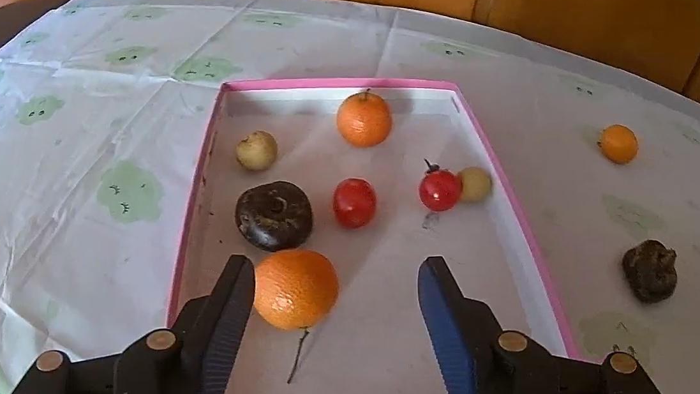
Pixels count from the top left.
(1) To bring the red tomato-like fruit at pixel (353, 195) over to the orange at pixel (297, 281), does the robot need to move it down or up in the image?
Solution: Down
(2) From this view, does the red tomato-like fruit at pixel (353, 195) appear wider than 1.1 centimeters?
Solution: Yes
